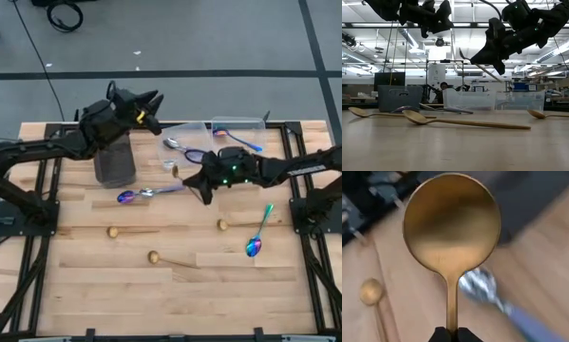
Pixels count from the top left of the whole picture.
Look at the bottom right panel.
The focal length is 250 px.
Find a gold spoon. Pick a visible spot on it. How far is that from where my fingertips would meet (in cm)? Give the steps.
Where the fingertips would meet: pixel (456, 336), depth: about 10.9 cm
Gold spoon: pixel (451, 223), depth: about 10.4 cm
Forward = object depth - fingertip depth = 10.4 - 10.9 = -0.5 cm
Right of the fingertips: about -0.3 cm
Down from the fingertips: about -4.7 cm
Total distance = sqrt(forward^2 + right^2 + down^2) = sqrt((-0.5)^2 + (-0.3)^2 + (-4.7)^2) = 4.7 cm
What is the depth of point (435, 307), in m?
0.304
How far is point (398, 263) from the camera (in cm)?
40.0
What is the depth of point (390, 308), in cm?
34.8
